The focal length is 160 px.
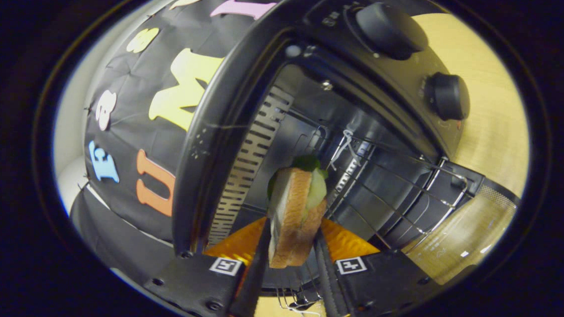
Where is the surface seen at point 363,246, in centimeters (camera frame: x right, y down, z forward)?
(5.2, 6.7, 8.0)

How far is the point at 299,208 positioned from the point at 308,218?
1.2 centimetres

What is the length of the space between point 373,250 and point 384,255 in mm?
16

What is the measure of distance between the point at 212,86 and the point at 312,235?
125 mm

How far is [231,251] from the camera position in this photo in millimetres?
82

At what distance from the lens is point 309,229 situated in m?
0.107

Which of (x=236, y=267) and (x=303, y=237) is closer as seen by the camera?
(x=236, y=267)

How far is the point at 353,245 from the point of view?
0.083 meters

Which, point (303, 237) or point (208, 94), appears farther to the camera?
point (303, 237)

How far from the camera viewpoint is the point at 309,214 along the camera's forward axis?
0.108 m

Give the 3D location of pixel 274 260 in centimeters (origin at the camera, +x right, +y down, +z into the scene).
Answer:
(-0.8, 9.3, 10.3)

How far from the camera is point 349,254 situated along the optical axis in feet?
0.245

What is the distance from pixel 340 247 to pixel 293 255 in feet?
0.145

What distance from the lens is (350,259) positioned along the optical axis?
6.4 cm

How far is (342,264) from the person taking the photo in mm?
61

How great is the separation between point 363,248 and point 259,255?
67mm

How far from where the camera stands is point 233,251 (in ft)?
0.269

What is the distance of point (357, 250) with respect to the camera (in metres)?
0.077

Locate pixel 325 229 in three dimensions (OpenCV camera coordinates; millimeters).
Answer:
(33, 64, 110)

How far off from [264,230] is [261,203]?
23.2cm
